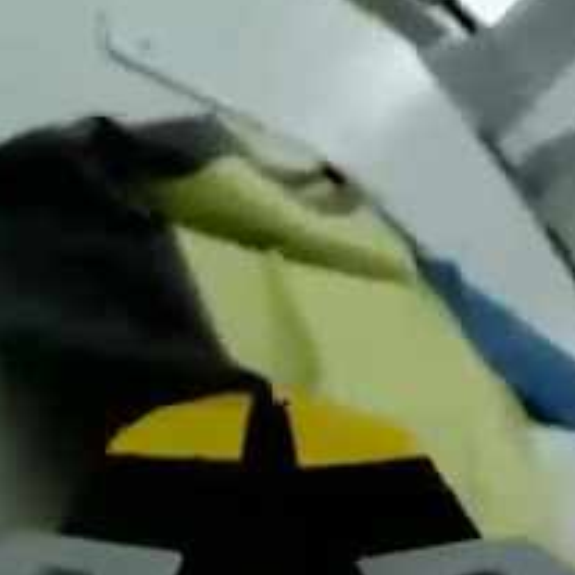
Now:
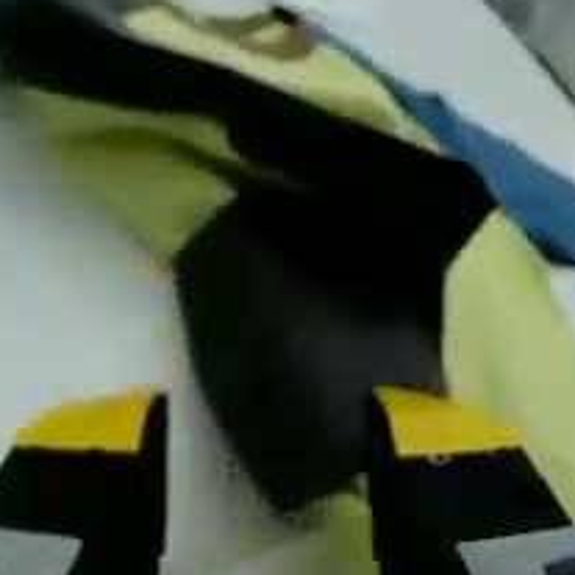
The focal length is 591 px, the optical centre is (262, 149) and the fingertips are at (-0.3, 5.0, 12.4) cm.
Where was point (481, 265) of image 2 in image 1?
[466, 408]
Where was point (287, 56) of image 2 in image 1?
[330, 212]
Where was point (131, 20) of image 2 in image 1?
[211, 161]
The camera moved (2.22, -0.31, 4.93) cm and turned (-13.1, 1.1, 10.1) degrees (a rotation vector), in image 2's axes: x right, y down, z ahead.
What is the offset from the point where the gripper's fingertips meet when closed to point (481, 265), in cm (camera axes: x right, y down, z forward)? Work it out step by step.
Match in image 1: (466, 408)
Lens distortion: too large to triangulate
Estimated depth ≈ 29.0 cm
Right of the camera ≈ 11.5 cm
Down from the camera ≈ 6.1 cm
From the fingertips = (right, down, depth) - fingertips = (11.5, 6.1, 29.0) - (-0.3, 5.0, 12.4) = (11.8, 1.1, 16.6) cm
Between the fingers? no
